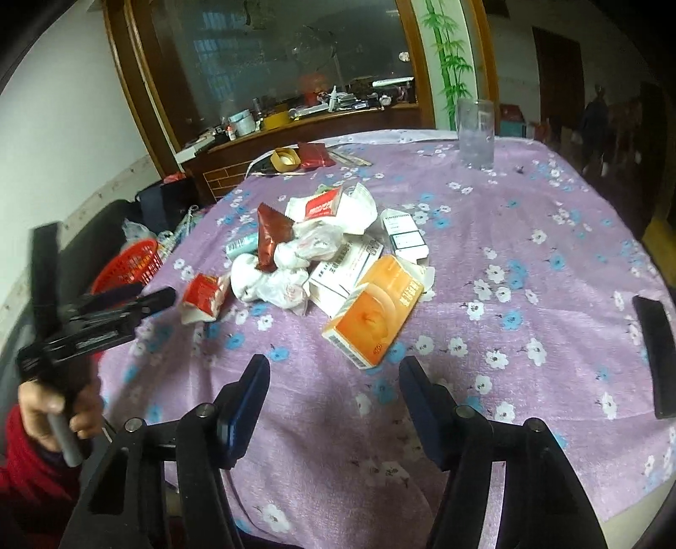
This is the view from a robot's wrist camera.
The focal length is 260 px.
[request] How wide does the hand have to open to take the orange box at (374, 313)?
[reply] Approximately 2.1 inches
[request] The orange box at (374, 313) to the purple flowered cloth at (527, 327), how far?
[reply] Approximately 5.9 inches
